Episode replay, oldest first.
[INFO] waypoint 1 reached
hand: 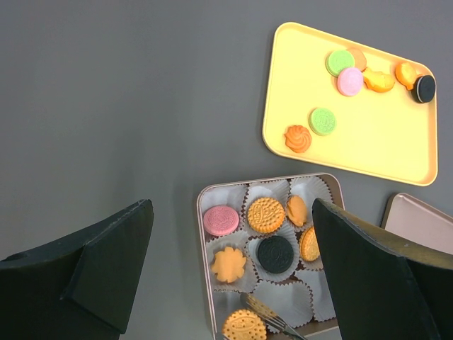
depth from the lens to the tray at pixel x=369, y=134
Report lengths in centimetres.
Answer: 44.4 centimeters
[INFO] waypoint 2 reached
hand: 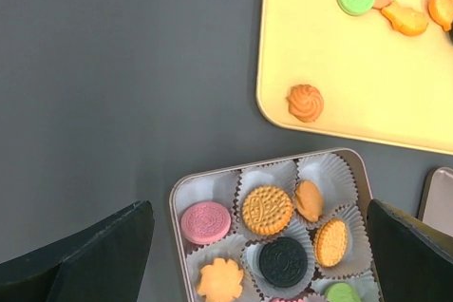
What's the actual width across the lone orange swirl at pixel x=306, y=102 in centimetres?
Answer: 3.9 centimeters
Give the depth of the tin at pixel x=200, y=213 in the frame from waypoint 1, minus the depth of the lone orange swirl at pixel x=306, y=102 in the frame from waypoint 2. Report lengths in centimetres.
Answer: -6.1 centimeters
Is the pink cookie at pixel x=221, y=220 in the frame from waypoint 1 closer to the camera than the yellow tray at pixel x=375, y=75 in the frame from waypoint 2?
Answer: Yep
